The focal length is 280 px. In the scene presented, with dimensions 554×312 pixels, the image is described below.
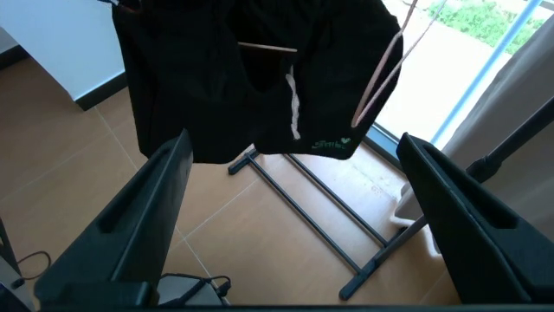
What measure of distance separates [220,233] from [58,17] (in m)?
1.297

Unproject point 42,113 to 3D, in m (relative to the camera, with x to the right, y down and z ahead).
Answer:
(-1.398, -0.250, 1.665)

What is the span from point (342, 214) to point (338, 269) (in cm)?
22.9

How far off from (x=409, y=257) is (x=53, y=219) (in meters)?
1.611

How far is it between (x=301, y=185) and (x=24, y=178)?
1442 mm

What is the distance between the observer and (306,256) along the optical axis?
1.152 metres

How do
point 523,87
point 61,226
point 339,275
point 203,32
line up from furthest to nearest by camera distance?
point 61,226, point 339,275, point 523,87, point 203,32

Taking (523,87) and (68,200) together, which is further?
(68,200)

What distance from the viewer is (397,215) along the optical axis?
115.4cm

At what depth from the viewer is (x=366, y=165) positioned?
130.8cm

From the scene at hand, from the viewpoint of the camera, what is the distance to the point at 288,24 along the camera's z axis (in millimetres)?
438

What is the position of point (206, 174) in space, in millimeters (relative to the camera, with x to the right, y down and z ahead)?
(-333, 94, 1373)

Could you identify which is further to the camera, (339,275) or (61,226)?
(61,226)

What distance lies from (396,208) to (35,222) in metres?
1.668

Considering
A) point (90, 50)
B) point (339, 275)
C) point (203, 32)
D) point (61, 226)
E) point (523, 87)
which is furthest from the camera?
point (90, 50)

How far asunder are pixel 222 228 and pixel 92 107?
1155mm

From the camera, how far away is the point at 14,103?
172.3 centimetres

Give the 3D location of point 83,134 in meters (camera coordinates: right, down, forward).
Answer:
(-1.078, -0.116, 1.563)

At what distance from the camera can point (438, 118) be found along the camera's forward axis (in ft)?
3.491

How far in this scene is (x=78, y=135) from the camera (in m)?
1.562

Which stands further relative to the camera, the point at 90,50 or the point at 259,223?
the point at 90,50

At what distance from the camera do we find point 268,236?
1.205m

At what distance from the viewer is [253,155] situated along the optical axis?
1.384 metres
